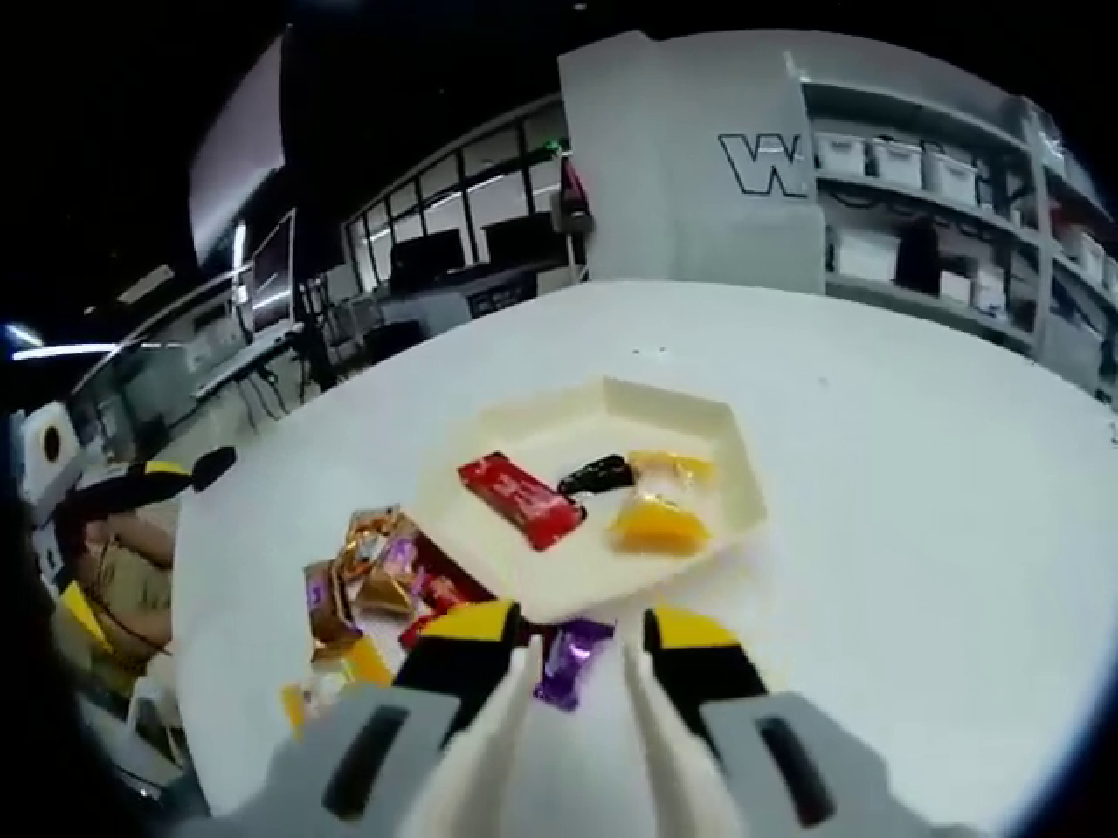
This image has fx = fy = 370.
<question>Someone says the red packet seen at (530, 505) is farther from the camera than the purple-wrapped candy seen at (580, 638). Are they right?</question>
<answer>Yes.</answer>
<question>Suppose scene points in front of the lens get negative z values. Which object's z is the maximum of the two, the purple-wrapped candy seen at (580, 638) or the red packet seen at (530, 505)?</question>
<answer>The purple-wrapped candy.</answer>
